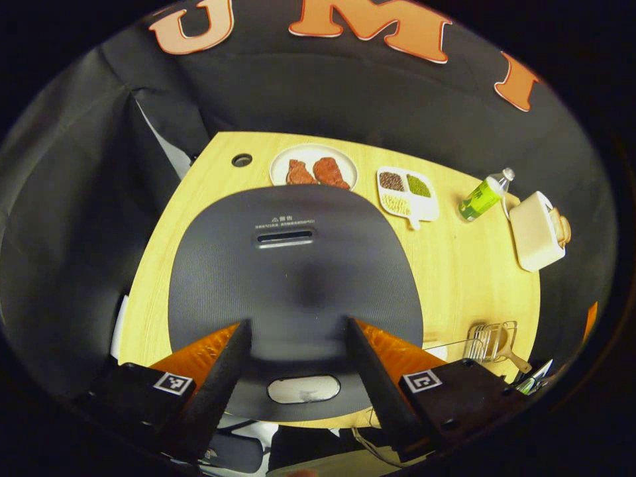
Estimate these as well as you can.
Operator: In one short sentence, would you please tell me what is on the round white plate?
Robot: Two reddish-brown pieces that look like meat are on the round white plate.
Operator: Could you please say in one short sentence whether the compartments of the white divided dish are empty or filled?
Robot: The compartments of the divided dish are filled.
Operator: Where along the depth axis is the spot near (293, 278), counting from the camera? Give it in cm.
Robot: ~16.9 cm
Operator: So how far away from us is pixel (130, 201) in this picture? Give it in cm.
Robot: ~57.7 cm
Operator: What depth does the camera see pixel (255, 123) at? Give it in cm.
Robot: ~59.1 cm
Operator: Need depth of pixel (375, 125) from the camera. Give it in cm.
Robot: ~52.0 cm
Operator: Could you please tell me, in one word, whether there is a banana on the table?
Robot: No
